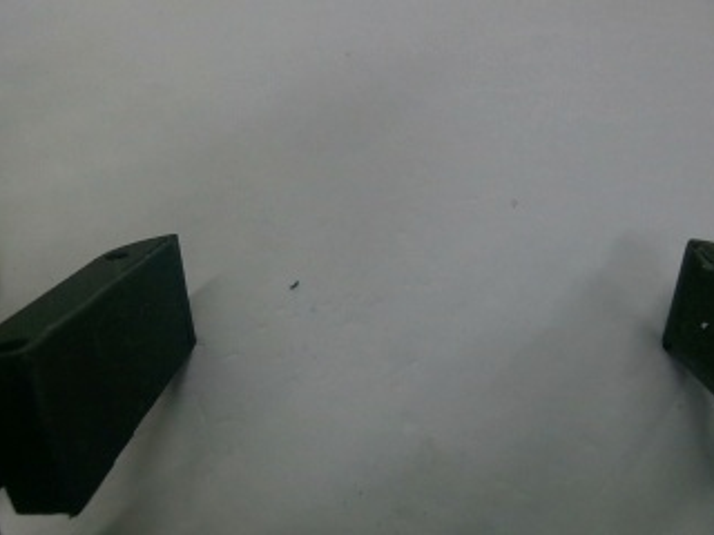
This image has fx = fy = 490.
Operator: I want to know how far pixel [710, 382] is from the camera. Measure in cm. Reply in plain English.
Robot: 7.1 centimetres or so.
Operator: Along the viewing direction, how far away is pixel [427, 130]? Measure in cm. Reply in plain English.
Robot: The camera is 11.5 centimetres from pixel [427, 130].
Operator: Give an estimate of the distance between pixel [188, 473] and pixel [710, 382]. Measure in cm. Reply in plain English.
Robot: Straight line: 8.9 centimetres.
Operator: I need to know which is nearer the camera, pixel [5, 170] or pixel [188, 473]. Reply in plain English.
Robot: Pixel [188, 473] is nearer.
